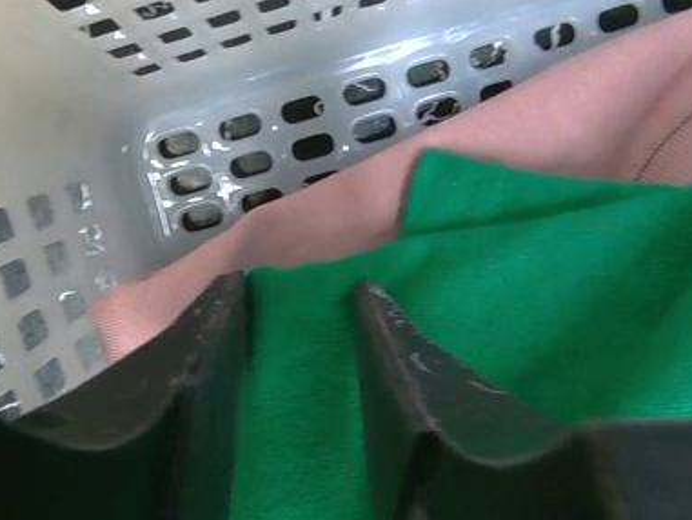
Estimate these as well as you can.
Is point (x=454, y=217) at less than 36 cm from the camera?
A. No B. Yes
B. Yes
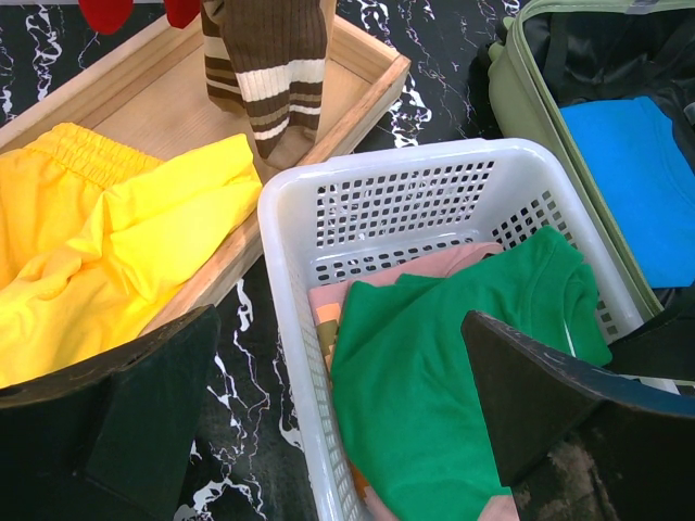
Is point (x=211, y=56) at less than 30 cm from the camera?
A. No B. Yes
A. No
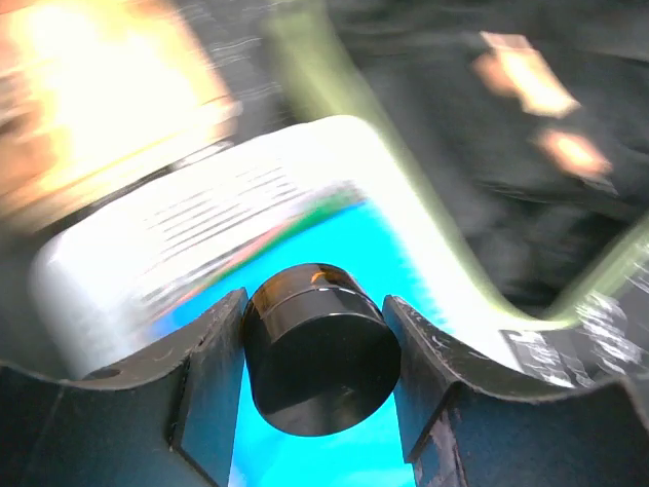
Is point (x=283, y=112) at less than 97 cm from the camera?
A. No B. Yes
B. Yes
